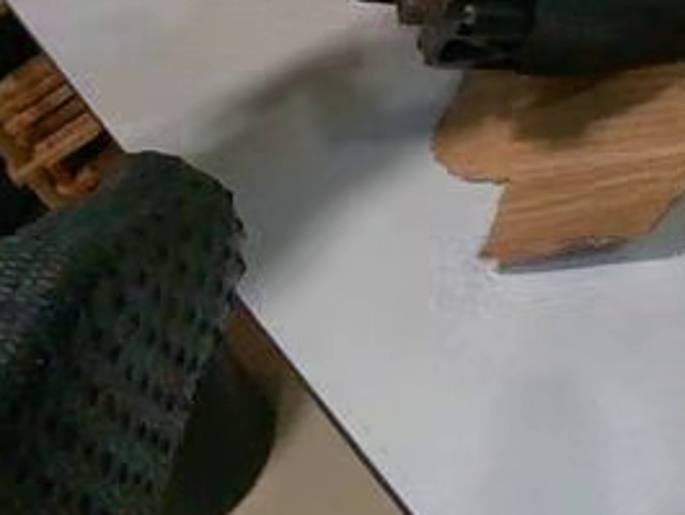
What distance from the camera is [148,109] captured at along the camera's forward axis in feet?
1.024

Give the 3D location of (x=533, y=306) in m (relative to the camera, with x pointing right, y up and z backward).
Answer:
(0.037, -0.010, -0.207)

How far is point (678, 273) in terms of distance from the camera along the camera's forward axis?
0.194 m

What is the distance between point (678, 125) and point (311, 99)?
10.4cm

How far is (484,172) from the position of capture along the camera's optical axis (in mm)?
233

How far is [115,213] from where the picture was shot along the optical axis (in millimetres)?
86

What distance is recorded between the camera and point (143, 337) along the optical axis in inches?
3.31

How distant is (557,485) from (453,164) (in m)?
0.084

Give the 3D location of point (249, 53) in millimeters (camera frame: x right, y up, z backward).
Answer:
(-27, 60, -311)

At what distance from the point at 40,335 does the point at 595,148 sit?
0.168 m

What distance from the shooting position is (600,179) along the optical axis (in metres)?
0.216

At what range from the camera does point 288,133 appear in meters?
0.277

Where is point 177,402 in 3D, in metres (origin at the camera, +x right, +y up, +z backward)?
(-0.013, -0.011, -0.090)

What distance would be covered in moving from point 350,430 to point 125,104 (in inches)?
5.91

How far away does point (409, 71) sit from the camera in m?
0.270

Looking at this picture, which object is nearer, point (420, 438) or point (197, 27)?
point (420, 438)

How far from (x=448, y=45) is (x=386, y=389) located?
7.2 cm

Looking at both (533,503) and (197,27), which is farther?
(197,27)

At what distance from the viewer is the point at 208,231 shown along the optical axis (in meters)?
0.094

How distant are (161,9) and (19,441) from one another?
0.301 m
